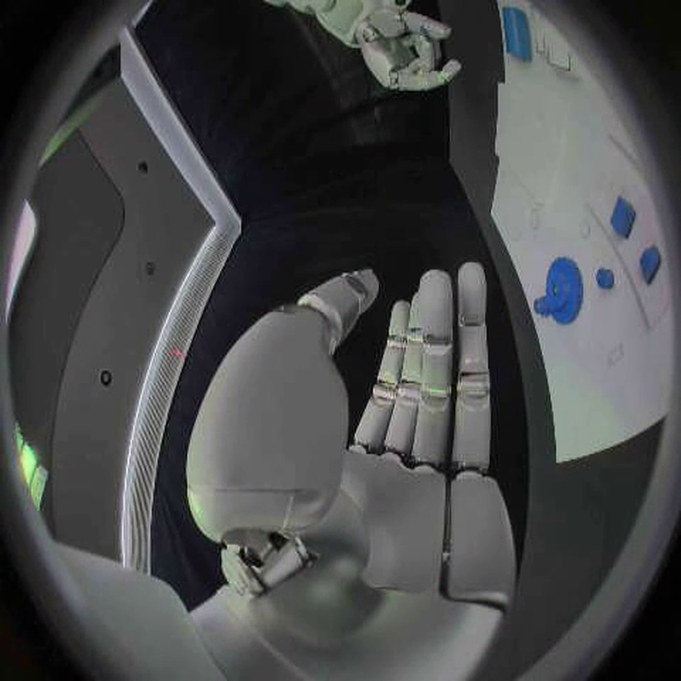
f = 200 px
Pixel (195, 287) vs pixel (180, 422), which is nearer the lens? pixel (180, 422)
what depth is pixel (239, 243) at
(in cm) 152.2 cm
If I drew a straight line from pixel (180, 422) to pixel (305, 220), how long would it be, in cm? 139.6 cm
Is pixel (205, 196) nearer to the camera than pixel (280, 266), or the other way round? pixel (280, 266)
